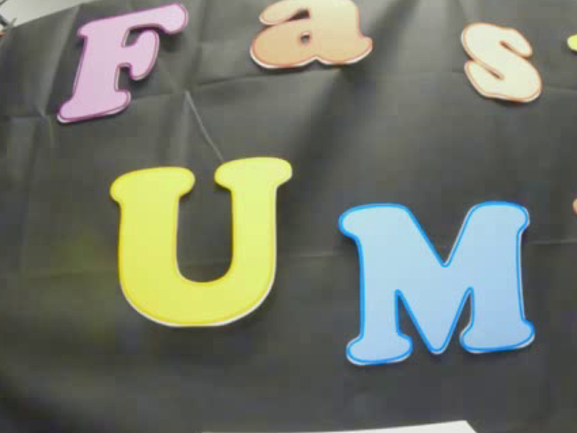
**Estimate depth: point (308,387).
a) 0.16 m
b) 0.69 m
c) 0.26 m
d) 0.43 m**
b)

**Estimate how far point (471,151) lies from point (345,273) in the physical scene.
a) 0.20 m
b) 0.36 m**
b)

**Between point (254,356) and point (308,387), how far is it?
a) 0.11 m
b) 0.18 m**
a)

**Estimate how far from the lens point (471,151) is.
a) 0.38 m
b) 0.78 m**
b)

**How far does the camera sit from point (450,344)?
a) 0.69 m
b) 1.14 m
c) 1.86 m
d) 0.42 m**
a)

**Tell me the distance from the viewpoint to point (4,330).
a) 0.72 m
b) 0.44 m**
a)

